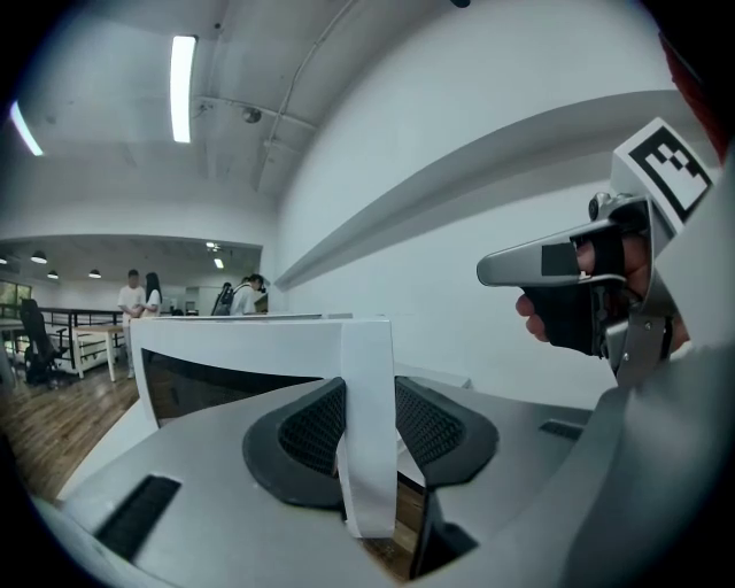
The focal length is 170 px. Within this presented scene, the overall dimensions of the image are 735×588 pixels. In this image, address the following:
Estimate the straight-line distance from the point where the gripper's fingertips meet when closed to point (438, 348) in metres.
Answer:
0.629

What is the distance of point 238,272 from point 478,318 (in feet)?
21.696

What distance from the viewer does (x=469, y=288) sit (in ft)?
1.848

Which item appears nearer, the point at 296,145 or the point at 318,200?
the point at 318,200

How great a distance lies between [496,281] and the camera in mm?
114

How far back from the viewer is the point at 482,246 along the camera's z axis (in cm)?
51.9

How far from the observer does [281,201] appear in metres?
2.441

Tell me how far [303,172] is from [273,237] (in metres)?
1.428

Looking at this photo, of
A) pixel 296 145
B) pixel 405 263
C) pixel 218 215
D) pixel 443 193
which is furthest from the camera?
pixel 218 215

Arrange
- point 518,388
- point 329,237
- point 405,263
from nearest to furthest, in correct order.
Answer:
point 518,388 < point 405,263 < point 329,237

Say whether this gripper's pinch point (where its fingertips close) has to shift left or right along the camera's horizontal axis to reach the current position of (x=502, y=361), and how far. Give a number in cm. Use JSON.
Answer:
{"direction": "right", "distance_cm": 43.0}

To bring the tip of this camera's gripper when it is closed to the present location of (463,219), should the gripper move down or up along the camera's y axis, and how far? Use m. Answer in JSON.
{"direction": "up", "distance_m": 0.326}

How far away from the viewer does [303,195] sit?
152.4 cm

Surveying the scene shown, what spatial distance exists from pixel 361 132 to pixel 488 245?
966 millimetres

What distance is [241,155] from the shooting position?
176.8 centimetres

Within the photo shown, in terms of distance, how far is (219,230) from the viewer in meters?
2.107

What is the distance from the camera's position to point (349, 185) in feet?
2.863

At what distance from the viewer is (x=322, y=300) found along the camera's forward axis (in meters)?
1.466

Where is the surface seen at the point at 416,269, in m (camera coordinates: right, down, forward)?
(0.208, -0.105, 0.736)

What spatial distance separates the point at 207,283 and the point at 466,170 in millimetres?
6714

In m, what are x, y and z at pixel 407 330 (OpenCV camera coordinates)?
(0.176, 0.169, 0.772)

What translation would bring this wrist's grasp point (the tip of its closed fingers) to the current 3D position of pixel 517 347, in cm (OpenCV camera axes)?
(45.8, 11.7, 32.3)

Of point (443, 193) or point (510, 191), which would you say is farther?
point (443, 193)

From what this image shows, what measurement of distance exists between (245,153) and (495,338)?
329.4cm

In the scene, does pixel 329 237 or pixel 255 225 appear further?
pixel 255 225

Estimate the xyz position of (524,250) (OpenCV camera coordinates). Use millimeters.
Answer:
(106, -29, 93)

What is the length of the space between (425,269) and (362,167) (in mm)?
626
